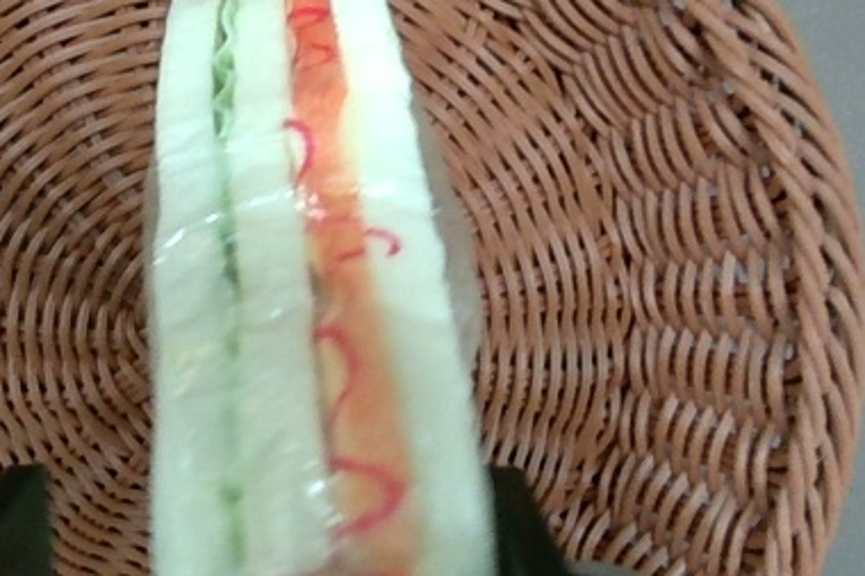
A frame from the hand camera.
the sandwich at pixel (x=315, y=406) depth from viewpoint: 13.2 cm
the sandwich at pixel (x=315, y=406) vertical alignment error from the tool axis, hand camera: up: 2.8 cm
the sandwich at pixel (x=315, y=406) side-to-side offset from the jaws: right: 0.9 cm
